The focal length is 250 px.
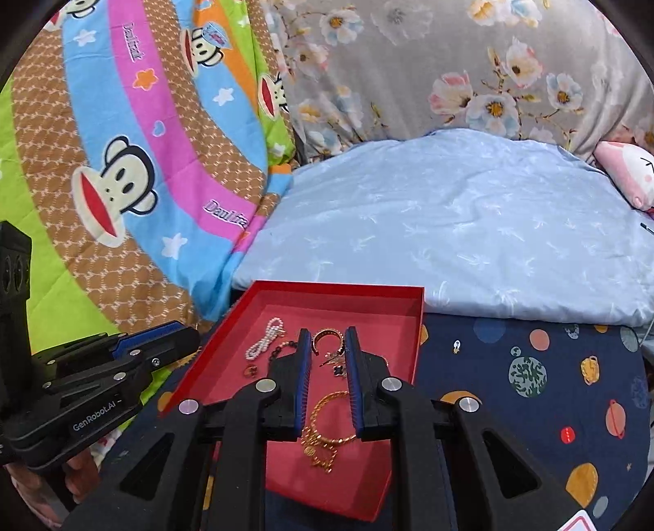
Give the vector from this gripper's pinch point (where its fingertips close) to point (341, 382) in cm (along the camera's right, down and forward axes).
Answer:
(1.3, 7.9, 12.8)

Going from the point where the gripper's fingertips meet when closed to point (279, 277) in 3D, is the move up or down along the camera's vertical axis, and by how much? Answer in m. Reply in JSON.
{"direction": "up", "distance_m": 0.033}

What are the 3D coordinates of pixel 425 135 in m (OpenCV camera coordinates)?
(0.381, -0.549, 0.836)

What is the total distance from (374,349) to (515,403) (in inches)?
6.86

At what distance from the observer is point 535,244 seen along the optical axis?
0.978 feet

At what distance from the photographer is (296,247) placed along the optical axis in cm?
43.7

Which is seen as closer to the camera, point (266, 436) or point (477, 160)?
point (266, 436)

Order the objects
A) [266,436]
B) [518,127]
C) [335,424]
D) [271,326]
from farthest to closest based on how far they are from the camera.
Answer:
1. [518,127]
2. [271,326]
3. [335,424]
4. [266,436]

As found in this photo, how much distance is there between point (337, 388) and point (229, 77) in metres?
0.83

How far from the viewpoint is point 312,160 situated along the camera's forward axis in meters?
1.02

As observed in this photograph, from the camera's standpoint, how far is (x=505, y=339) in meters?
0.24

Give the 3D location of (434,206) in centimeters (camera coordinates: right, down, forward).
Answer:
(20.5, -13.3, 45.0)

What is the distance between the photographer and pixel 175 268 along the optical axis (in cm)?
41.3

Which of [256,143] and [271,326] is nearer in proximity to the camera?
[271,326]

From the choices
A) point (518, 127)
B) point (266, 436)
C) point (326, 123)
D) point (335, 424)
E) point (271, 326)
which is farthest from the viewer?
point (326, 123)

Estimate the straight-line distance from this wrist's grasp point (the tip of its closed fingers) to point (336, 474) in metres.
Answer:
0.15

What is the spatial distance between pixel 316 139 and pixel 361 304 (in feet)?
3.00

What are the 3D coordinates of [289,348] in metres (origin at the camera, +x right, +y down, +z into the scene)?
(-0.050, 0.093, 0.311)

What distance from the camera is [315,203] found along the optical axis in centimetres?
58.0

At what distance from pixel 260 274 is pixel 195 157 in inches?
14.73

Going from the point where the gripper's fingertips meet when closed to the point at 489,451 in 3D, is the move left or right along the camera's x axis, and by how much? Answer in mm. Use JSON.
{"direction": "right", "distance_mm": 47}

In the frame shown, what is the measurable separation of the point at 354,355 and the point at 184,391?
0.25 meters

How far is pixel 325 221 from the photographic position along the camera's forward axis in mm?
481

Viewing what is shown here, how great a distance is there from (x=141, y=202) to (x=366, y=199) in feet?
1.55

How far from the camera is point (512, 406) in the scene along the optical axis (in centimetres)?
17.4

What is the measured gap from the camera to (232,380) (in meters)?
0.29

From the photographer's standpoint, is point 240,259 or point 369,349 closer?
point 369,349
